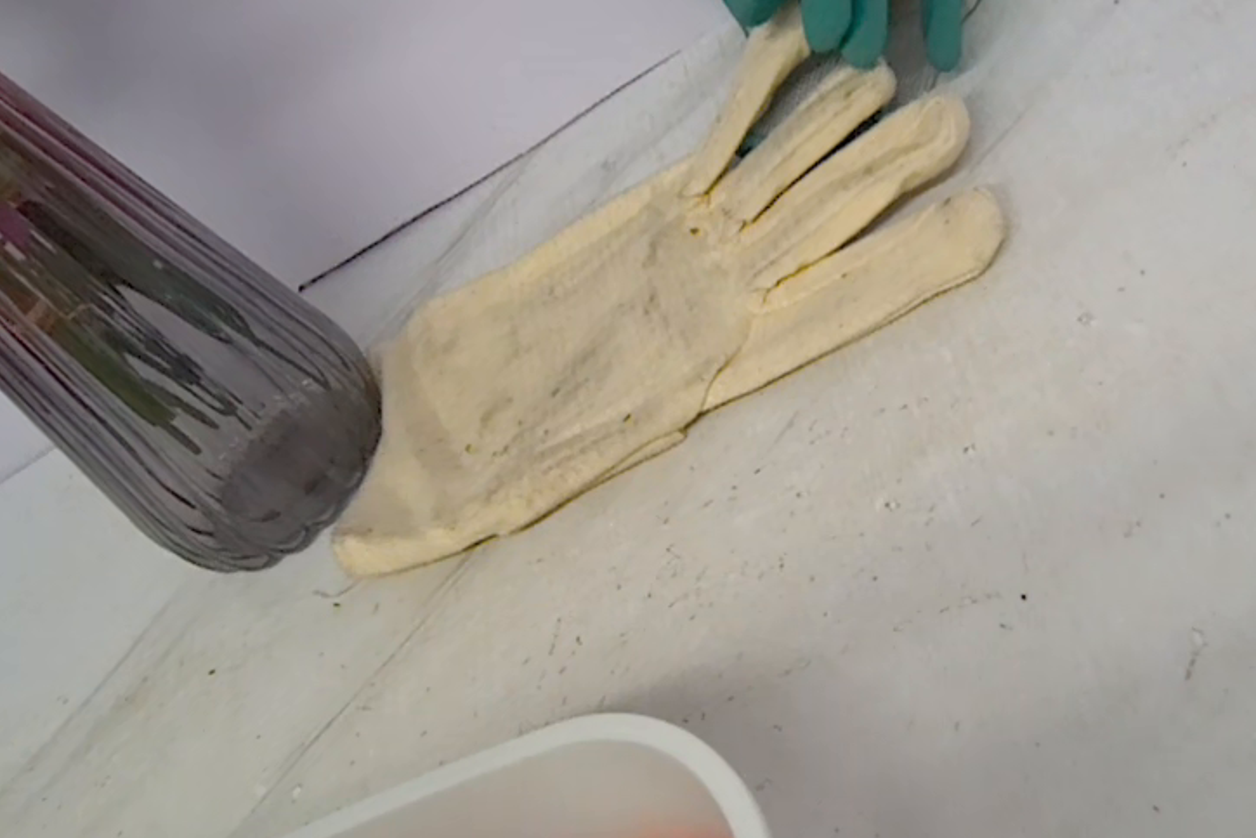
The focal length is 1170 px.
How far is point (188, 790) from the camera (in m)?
0.402
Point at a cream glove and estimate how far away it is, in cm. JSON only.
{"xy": [549, 375], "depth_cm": 42.3}
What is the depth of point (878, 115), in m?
0.397
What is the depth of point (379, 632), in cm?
39.9
